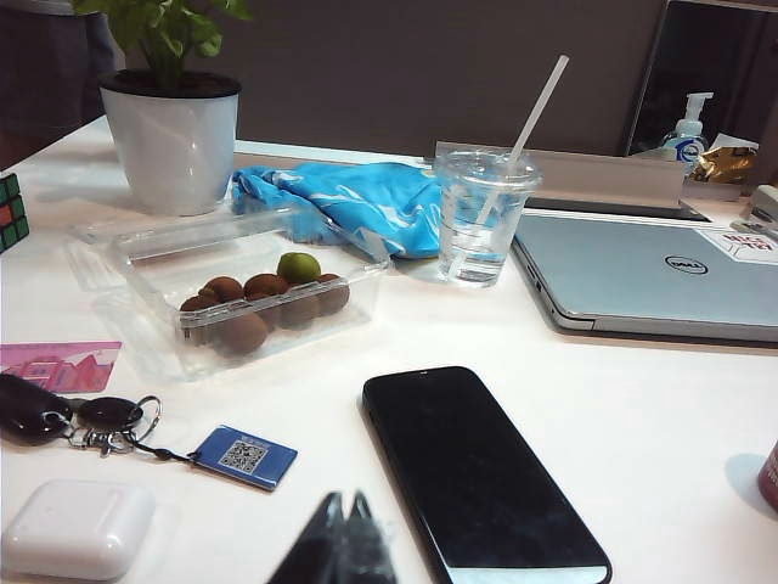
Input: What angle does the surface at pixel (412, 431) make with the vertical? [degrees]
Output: 89°
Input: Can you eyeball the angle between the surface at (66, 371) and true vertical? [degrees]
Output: 89°
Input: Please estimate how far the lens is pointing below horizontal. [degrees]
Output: 29°
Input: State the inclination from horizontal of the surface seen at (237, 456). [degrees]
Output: 1°
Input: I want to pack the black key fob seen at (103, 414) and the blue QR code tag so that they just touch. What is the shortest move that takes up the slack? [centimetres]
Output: 4.3 cm
